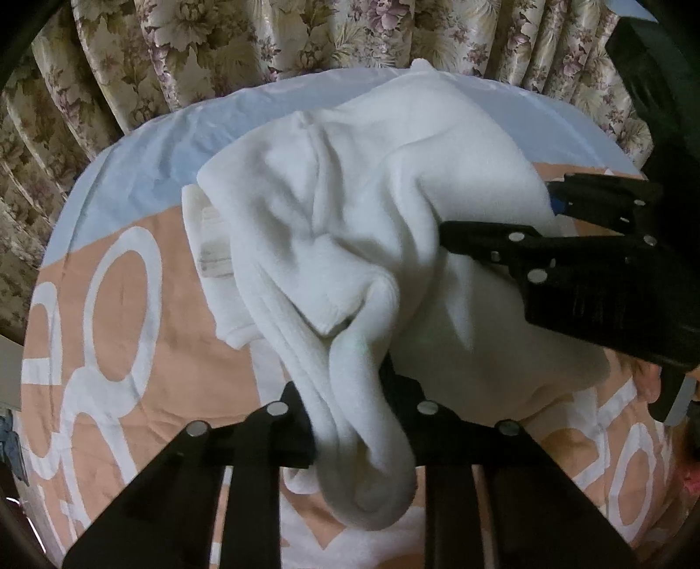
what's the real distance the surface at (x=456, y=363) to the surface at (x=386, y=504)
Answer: Somewhere around 6.5 centimeters.
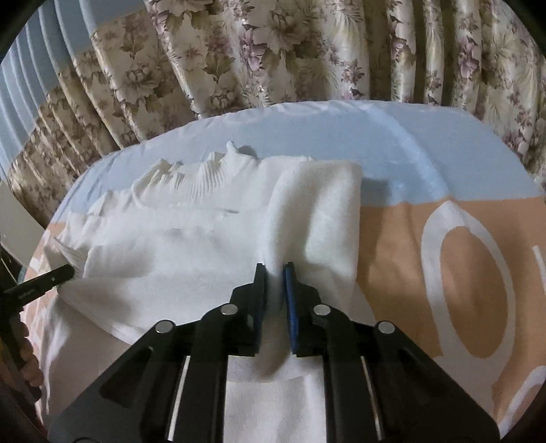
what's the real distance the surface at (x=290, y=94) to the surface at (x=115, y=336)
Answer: Somewhere around 56.9 centimeters.
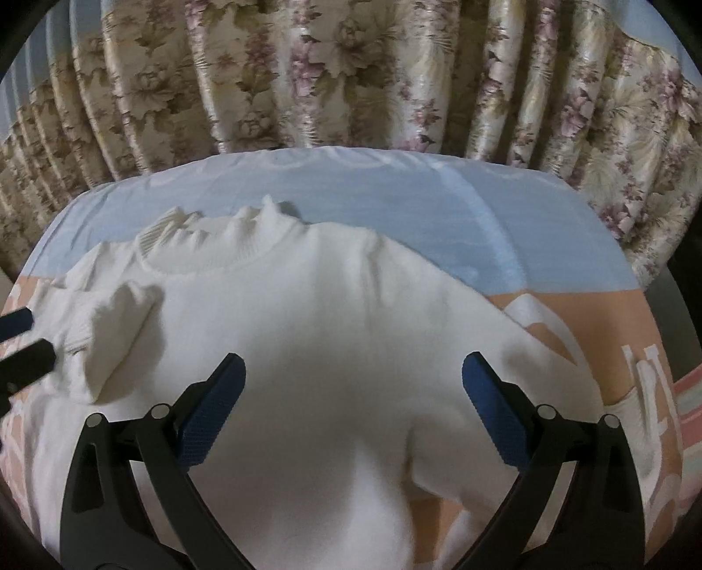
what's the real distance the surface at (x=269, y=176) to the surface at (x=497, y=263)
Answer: Somewhere around 27.3 centimeters.
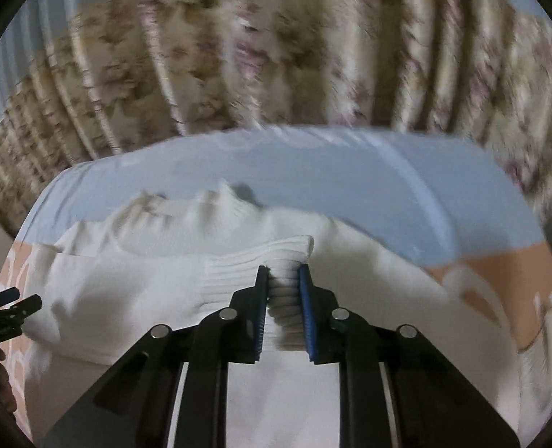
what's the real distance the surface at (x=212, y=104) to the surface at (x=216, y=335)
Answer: Somewhere around 59.3 centimeters.
